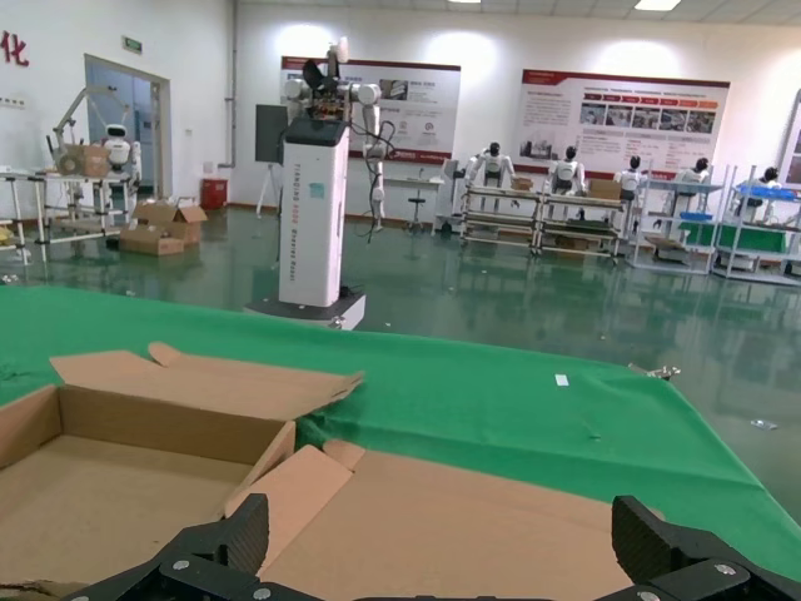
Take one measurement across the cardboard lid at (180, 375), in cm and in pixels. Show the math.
Actual span ≈ 33.2 cm
Endpoints: (57, 357), (338, 400)
Apparent span = sqrt((338 - 57)^2 + (400 - 357)^2) = 284 px
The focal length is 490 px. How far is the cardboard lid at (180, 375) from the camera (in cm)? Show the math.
Depth = focal length * actual span / apparent span = 490 * 33.2 / 284 = 57.3 cm
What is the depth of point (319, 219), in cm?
251.8
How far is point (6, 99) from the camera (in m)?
4.464
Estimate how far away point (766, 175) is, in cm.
543.3
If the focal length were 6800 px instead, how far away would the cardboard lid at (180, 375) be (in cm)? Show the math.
Depth = focal length * actual span / apparent span = 6800 * 33.2 / 284 = 794.9 cm
